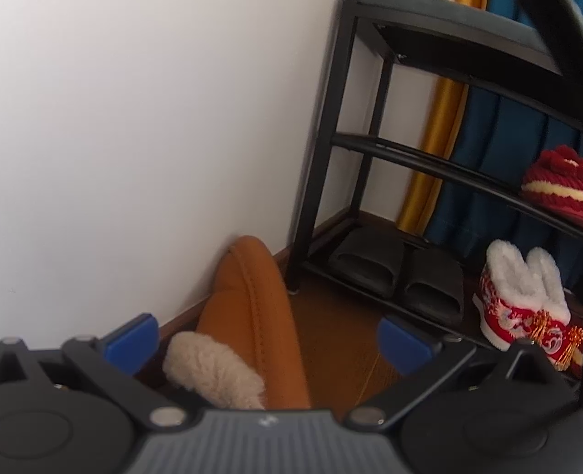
Depth check: is the point at (144, 12) in front of the point at (434, 197) from the camera's point of view?
=> yes
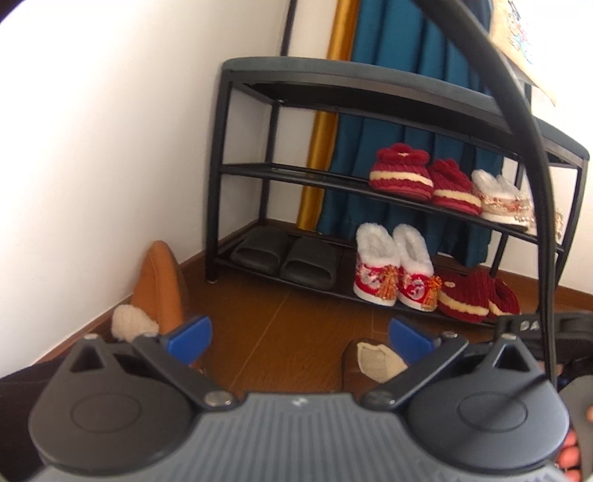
Depth check: is the point at (237, 33) in front of the point at (284, 152) from the camera's point of view?
=> yes
